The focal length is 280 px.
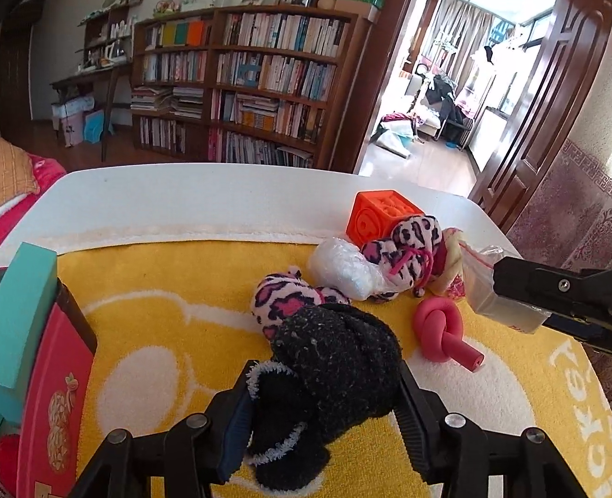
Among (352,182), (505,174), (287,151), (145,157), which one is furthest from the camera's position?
(145,157)

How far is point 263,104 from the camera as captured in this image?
1.466 m

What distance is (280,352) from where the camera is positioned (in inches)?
3.68

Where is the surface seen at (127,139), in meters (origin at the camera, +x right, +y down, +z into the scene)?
(-1.630, -1.063, 2.090)

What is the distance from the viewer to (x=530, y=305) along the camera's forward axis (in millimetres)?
90

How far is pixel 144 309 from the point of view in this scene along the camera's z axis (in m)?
0.189

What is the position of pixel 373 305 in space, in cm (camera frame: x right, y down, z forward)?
(5.7, 4.7, 23.0)

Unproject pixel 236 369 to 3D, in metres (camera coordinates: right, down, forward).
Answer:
(-0.046, 0.076, 0.168)

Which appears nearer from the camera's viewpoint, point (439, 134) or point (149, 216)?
point (149, 216)

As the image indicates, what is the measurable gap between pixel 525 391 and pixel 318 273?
0.715ft

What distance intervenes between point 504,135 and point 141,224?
1.635m

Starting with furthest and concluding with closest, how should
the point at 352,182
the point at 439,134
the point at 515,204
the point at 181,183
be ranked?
the point at 439,134 → the point at 515,204 → the point at 352,182 → the point at 181,183

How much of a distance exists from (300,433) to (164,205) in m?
0.301

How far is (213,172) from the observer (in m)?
0.388

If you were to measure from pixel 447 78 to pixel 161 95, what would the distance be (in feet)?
13.175

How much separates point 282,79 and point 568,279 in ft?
5.212

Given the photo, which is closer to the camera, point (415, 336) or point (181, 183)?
point (415, 336)

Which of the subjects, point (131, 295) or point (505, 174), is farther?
point (505, 174)

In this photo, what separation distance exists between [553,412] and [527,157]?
1.150 m

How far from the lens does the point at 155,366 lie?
157 mm

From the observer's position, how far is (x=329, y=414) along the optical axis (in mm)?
80

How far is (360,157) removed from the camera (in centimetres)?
166.1

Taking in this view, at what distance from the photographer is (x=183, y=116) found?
165.4cm
